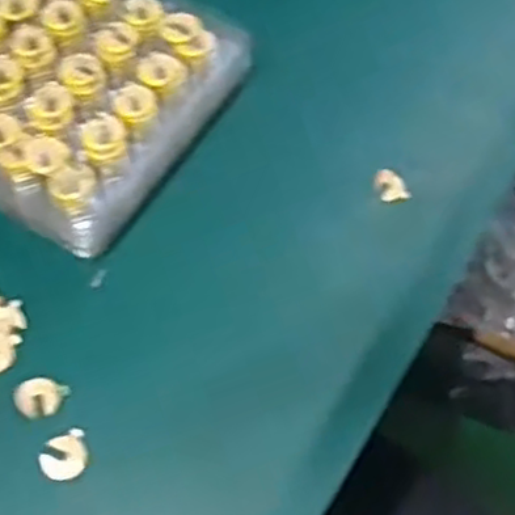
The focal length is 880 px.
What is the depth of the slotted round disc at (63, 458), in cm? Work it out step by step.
Edges: (68, 430), (68, 481)
Physical size ~ 2.1 cm
Size in the image = 481 - 430 = 51 px
Distance from the camera = focal length * physical size / size in the image = 880 * 2.1 / 51 = 36.2 cm
